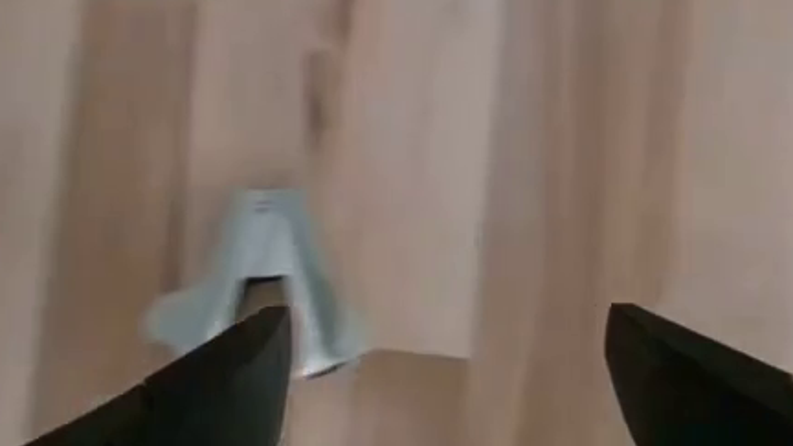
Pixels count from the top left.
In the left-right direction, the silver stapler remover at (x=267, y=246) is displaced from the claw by 5.1 cm to the left.
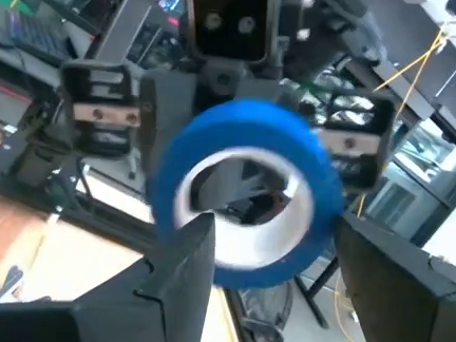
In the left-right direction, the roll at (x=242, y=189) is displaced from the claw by 1.4 cm to the left.
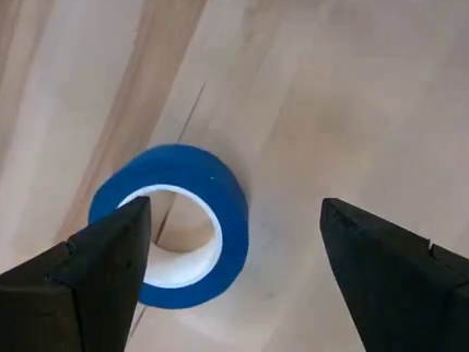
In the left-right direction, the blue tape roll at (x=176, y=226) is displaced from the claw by 2.7 cm to the left.
